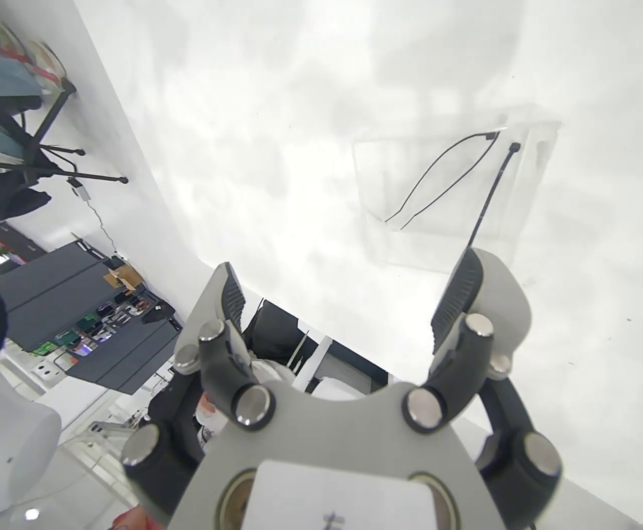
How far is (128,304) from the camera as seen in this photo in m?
3.863

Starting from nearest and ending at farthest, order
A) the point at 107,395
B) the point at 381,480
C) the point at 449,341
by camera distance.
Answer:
the point at 381,480 → the point at 449,341 → the point at 107,395

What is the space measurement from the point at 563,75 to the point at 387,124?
8.7 cm

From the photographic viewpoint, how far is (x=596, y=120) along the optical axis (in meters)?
0.110

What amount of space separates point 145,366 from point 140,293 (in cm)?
141.2

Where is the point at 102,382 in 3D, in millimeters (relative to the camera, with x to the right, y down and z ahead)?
(-4012, 2275, 3765)

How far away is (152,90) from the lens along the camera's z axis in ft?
0.756

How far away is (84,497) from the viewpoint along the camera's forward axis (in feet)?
9.802

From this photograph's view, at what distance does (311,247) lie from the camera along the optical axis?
27.0cm

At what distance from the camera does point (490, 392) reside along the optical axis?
72 mm

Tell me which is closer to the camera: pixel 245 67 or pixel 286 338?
pixel 245 67

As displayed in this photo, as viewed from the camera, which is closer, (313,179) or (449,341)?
(449,341)

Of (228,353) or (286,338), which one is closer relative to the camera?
(228,353)

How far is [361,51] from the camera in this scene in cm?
13.5

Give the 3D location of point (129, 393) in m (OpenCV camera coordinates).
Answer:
(-3.749, 2.586, 3.978)

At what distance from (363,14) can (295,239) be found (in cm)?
20.4

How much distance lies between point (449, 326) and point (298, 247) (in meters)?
0.224

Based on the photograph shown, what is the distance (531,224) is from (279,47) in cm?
20.9

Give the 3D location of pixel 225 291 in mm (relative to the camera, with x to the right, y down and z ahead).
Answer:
(-52, 20, 100)

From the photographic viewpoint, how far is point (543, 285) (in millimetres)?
171

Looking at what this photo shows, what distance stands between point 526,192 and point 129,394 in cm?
608.6

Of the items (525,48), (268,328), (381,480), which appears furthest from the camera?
(268,328)

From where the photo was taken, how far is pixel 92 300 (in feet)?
11.400
